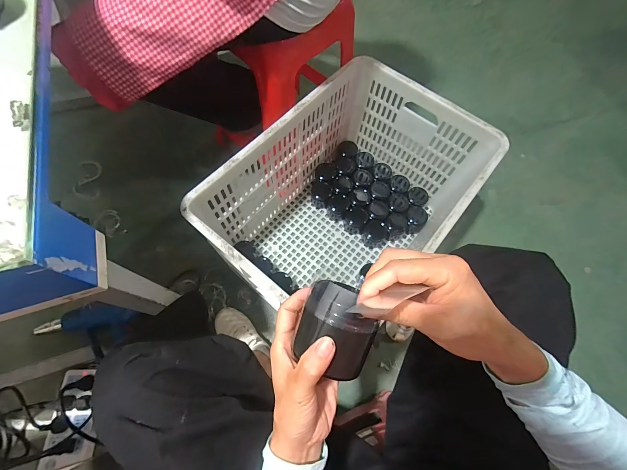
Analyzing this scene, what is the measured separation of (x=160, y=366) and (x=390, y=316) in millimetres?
314

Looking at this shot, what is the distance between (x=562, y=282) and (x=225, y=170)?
0.583m

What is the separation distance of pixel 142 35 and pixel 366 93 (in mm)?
523

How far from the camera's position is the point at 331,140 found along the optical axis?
87.4cm

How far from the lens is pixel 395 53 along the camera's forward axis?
122.1 cm

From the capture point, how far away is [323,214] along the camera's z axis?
0.903 m

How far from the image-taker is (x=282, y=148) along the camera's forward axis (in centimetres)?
68.0

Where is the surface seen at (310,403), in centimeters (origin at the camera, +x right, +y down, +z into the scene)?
(-0.3, 13.6, 22.7)

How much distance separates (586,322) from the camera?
808mm

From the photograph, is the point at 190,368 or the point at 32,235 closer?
the point at 32,235

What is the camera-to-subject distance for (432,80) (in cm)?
117.3

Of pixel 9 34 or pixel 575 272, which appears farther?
pixel 575 272

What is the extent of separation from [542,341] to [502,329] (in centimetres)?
28.0

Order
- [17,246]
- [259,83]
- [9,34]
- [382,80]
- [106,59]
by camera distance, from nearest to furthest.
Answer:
1. [17,246]
2. [9,34]
3. [106,59]
4. [259,83]
5. [382,80]

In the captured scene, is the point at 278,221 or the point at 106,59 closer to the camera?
the point at 106,59

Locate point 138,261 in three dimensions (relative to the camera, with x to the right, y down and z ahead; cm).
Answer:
(-53.6, 8.1, 86.1)

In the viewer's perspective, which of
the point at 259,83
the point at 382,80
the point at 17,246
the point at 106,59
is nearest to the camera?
the point at 17,246

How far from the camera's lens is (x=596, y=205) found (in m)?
0.913

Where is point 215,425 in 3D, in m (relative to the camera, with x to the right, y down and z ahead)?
(-0.122, 0.235, 0.350)

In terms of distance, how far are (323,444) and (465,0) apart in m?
1.834

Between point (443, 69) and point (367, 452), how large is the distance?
4.321 feet

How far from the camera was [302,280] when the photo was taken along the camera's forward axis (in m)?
0.825

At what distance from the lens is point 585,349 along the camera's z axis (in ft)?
2.709
